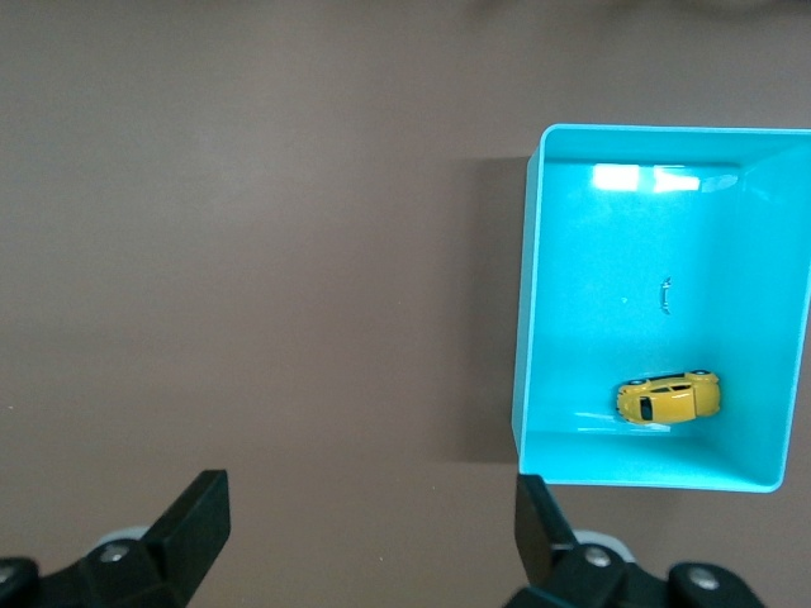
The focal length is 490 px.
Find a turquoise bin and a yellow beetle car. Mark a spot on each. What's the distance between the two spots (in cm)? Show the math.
Turquoise bin: pixel (638, 208), depth ≈ 51.1 cm
Yellow beetle car: pixel (677, 398), depth ≈ 49.5 cm
Difference across the image ≈ 19.9 cm
Depth difference = 51.1 - 49.5 = 1.6 cm
Total distance = √(difference across the image² + depth difference²) = √(19.9² + 1.6²) = 20.0 cm
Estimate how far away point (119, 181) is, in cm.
52.8
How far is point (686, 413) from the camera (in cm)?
49.4
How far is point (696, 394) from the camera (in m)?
0.494
